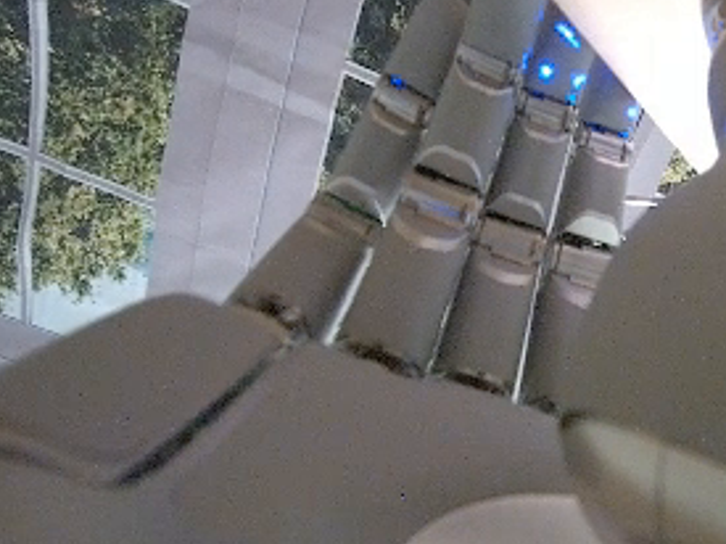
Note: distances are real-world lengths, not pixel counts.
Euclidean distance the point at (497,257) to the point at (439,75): 38 mm.
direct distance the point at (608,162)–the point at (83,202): 707 mm.
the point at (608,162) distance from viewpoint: 121 mm.
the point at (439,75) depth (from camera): 121 mm.
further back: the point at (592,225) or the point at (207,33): The point at (207,33).
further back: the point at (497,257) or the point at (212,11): The point at (212,11).
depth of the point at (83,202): 742 mm.
